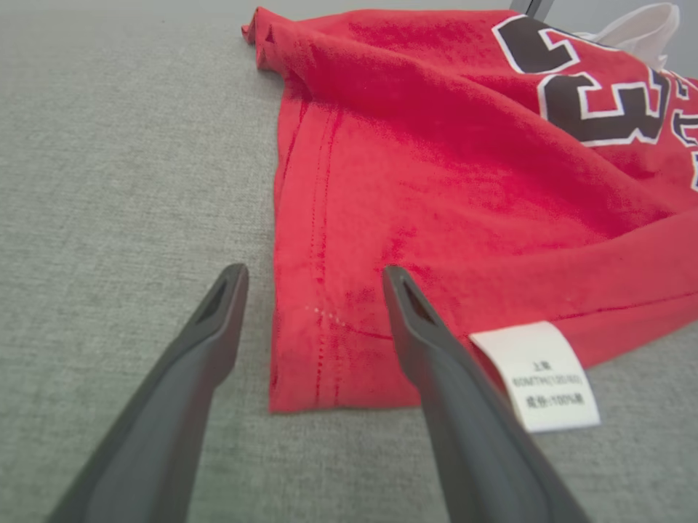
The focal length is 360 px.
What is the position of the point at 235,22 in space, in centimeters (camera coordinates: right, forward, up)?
(-9.5, 28.4, 20.1)

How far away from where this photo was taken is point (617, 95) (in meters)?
0.17

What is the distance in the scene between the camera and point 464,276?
12.9cm

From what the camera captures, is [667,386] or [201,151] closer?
[667,386]

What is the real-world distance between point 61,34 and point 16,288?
0.24m

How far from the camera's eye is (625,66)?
17.5 centimetres

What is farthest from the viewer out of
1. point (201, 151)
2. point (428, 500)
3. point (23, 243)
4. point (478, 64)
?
point (478, 64)

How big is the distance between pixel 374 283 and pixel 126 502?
0.09 metres

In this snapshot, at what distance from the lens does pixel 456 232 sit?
0.478 feet

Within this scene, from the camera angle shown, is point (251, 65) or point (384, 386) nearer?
point (384, 386)

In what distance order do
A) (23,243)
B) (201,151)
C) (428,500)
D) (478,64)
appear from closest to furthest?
1. (428,500)
2. (23,243)
3. (201,151)
4. (478,64)

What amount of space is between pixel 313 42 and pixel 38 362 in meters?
0.17

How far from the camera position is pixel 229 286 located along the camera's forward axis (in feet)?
0.30

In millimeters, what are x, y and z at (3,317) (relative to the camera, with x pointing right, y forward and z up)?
(-105, 100, -17)

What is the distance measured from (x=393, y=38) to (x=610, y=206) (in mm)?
163

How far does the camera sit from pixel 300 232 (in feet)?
0.43

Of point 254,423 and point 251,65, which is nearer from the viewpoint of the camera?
point 254,423

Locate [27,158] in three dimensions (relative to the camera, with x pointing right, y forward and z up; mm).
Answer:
(-139, 141, 45)

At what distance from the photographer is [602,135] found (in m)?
0.17

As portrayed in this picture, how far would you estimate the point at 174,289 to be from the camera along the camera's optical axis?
11.4 cm

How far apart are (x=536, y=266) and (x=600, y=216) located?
5.5 centimetres

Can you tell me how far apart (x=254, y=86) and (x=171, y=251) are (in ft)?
0.41

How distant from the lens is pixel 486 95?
0.16m
